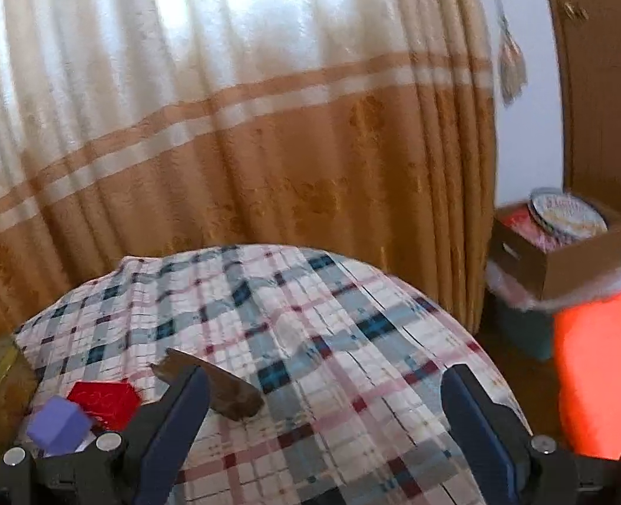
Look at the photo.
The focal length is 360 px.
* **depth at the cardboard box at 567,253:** 68 cm.
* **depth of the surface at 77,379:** 27 cm.
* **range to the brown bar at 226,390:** 21 cm.
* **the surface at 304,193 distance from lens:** 71 cm.
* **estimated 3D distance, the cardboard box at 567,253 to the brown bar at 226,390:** 80 cm.
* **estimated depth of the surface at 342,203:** 73 cm.
